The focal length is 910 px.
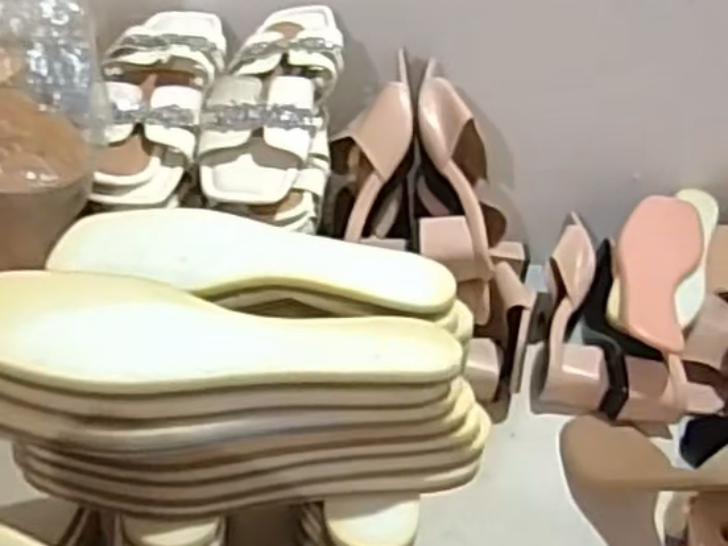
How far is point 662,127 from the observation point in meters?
0.972

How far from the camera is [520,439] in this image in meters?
0.843

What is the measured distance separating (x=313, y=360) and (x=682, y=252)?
586 millimetres

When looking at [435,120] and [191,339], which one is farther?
[435,120]

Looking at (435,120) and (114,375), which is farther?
(435,120)

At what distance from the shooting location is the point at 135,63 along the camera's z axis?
31.64 inches

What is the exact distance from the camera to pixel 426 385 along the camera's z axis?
475 millimetres

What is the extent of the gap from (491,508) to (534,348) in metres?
0.206

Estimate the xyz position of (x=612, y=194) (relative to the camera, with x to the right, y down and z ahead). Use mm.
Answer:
(278, -88, 1008)

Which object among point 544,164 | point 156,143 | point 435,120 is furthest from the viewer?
point 544,164

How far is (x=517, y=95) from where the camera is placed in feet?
3.216

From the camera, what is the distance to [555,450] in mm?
834

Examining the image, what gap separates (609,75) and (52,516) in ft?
2.278

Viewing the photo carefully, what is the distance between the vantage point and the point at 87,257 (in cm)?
56.2

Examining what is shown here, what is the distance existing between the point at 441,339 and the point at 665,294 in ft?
1.518

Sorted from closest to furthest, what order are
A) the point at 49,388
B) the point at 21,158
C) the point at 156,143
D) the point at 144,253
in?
the point at 49,388 < the point at 144,253 < the point at 21,158 < the point at 156,143

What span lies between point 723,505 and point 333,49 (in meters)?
0.491

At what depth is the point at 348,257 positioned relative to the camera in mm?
581

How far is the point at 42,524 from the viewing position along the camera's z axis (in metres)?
0.533

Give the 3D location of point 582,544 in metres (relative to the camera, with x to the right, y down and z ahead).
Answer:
(0.181, 0.224, 0.756)

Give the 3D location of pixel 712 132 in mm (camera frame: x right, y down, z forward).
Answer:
(380, -153, 974)

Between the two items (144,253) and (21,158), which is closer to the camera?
(144,253)

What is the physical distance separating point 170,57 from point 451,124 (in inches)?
10.01
